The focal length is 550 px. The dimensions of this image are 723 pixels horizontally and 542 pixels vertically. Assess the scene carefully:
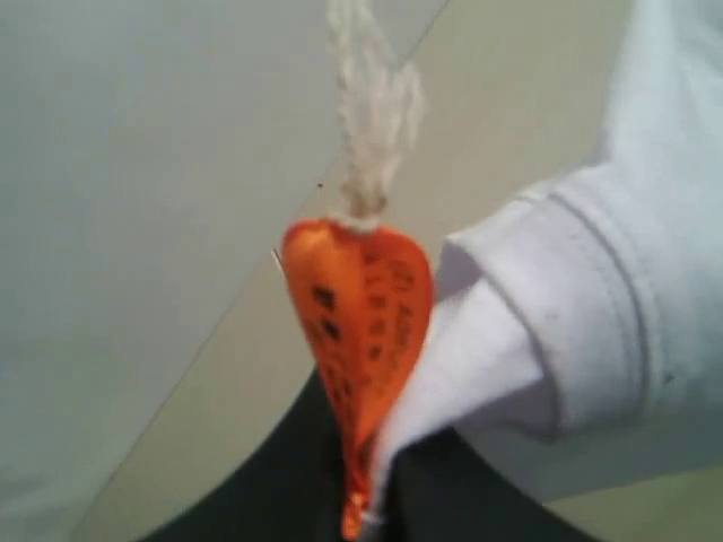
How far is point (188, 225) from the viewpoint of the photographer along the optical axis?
0.701 m

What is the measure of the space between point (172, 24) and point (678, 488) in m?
0.600

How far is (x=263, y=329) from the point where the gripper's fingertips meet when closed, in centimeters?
63.8

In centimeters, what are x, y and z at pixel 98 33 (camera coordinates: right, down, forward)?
(-24.8, -20.3, 53.6)

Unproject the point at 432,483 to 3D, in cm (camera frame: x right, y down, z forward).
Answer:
(0.9, 3.0, 7.1)

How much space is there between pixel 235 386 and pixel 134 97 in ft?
1.277

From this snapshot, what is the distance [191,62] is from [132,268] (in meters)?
0.263

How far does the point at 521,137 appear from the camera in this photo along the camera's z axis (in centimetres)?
55.1

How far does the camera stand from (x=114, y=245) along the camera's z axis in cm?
66.2

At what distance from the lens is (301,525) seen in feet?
0.199

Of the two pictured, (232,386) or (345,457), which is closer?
(345,457)

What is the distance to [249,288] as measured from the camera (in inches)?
30.92

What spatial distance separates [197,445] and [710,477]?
62.8 centimetres

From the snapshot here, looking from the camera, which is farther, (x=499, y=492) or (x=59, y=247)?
(x=59, y=247)

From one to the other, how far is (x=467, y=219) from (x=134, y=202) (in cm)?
37.9

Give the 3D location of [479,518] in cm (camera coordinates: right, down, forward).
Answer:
(1.3, 3.0, 6.3)

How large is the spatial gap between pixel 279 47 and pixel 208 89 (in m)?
0.093

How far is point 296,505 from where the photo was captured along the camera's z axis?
0.215 feet

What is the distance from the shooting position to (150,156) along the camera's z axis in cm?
62.8

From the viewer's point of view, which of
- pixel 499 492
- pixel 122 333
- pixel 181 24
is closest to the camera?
pixel 499 492

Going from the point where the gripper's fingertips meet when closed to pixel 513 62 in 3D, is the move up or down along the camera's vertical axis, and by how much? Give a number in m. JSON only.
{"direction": "up", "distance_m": 0.220}

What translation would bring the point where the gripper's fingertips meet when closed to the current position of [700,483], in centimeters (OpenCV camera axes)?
(23.9, 13.6, 27.5)

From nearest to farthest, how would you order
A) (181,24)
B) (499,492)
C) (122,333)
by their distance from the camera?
(499,492)
(181,24)
(122,333)

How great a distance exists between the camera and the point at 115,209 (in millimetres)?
639

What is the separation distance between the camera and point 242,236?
0.755 metres

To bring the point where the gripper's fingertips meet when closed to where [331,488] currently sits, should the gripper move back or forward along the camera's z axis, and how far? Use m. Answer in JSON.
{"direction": "back", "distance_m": 0.050}

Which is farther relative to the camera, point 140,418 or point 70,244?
point 140,418
